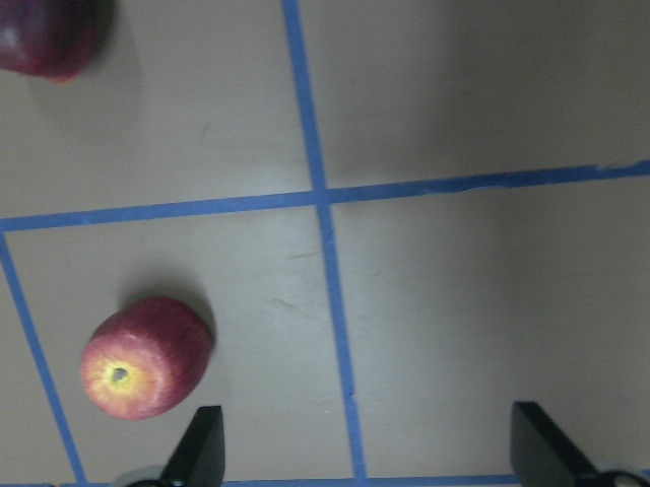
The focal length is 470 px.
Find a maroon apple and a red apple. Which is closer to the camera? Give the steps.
Maroon apple: at (51, 37), depth ~ 24.6 cm
Red apple: at (145, 356), depth ~ 29.5 cm
Compare the depths: 24.6 < 29.5
Closer to the camera: maroon apple
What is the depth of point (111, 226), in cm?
33.2
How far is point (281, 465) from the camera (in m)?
0.382
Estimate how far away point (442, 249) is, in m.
0.316
